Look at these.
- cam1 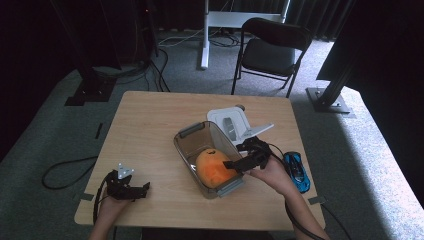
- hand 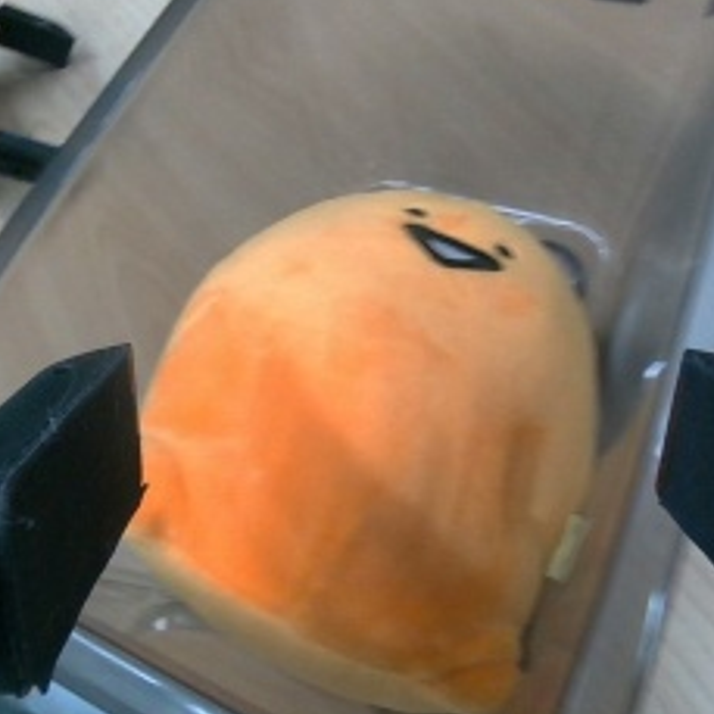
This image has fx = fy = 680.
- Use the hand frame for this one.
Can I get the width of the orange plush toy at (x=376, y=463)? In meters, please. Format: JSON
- {"estimate_m": 0.114}
